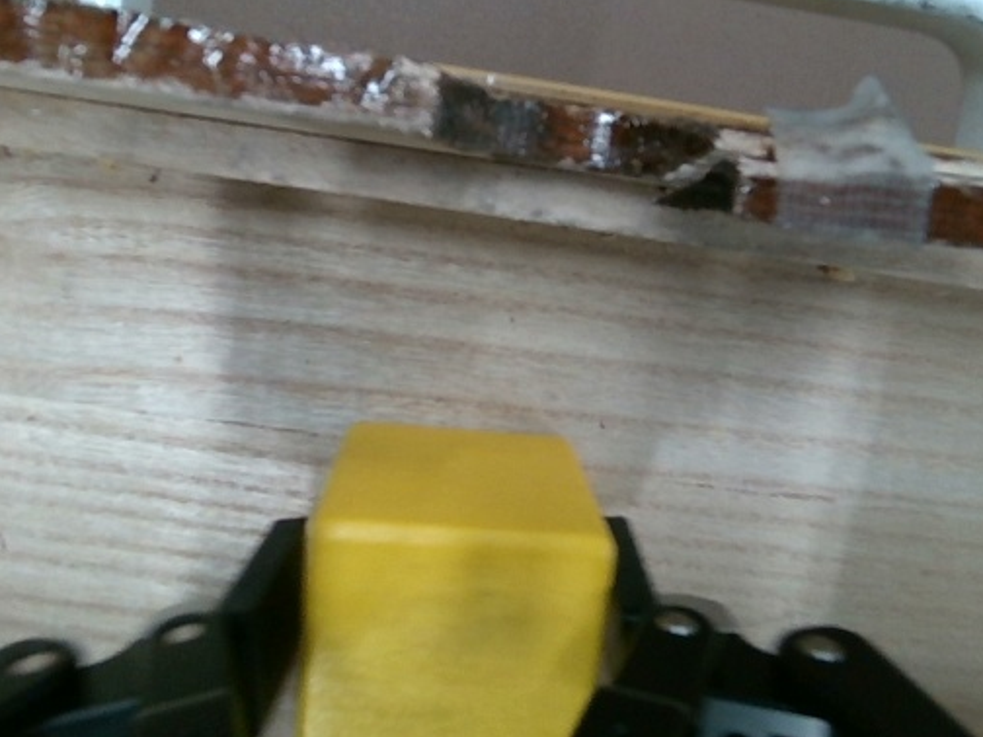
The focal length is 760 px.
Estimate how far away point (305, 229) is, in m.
0.16
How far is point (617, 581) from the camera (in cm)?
12.7
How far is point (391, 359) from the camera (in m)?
0.17
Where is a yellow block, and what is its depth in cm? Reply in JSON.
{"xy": [463, 554], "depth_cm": 12.1}
